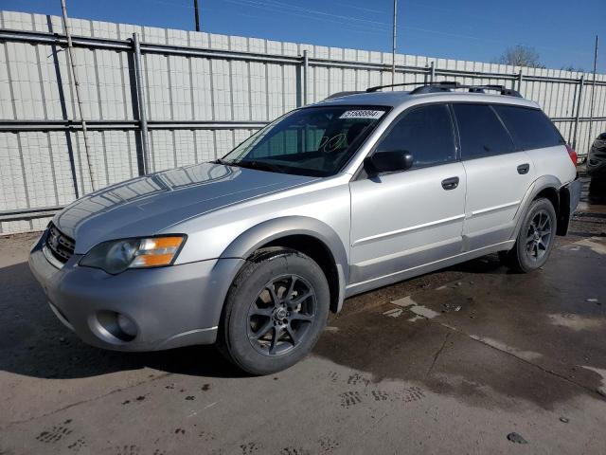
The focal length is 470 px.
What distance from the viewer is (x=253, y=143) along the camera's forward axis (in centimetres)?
424

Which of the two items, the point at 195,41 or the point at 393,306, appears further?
the point at 195,41

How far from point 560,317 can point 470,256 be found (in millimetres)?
838

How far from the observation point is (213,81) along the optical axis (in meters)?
7.46

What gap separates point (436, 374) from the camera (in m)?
2.96

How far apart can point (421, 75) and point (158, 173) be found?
7810 millimetres

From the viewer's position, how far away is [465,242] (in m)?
4.00

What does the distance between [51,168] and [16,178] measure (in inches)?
17.3

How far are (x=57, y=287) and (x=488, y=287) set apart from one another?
3.63m

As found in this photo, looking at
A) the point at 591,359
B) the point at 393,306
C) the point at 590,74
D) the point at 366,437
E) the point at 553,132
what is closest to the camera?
the point at 366,437

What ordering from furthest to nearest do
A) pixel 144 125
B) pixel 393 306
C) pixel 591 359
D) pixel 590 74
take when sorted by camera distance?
1. pixel 590 74
2. pixel 144 125
3. pixel 393 306
4. pixel 591 359

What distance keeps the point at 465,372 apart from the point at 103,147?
5.77 metres

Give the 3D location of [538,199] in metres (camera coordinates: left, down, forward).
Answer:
(-2.33, -0.28, 4.69)

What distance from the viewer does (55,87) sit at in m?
6.26

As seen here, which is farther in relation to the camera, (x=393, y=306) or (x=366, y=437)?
(x=393, y=306)

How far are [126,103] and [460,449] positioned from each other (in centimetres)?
630

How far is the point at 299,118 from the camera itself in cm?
417

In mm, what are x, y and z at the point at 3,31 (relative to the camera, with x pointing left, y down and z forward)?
(3682, -2402, 5816)

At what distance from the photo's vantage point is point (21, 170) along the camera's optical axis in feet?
20.4

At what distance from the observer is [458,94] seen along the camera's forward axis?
4129 millimetres

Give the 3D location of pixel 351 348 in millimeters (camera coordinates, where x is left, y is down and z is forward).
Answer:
(-340, 841, 3299)

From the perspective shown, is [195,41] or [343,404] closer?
[343,404]

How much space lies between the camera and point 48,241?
10.5 feet
